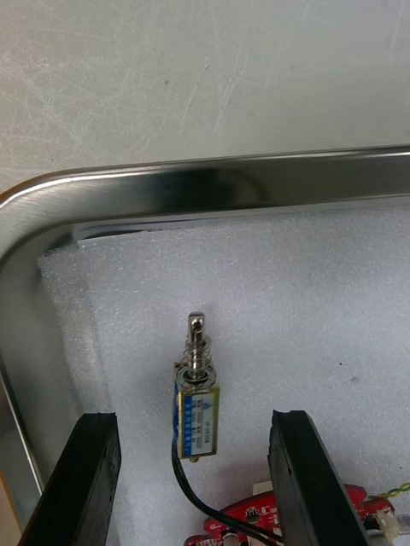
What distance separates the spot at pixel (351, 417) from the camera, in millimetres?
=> 136 mm
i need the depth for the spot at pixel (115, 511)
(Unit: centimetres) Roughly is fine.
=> 14 cm
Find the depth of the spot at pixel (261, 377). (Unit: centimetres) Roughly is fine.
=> 13 cm
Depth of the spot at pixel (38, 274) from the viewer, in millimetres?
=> 100 mm
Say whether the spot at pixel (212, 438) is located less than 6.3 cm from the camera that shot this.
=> nope
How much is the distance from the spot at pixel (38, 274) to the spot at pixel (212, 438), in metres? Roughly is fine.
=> 0.08 m
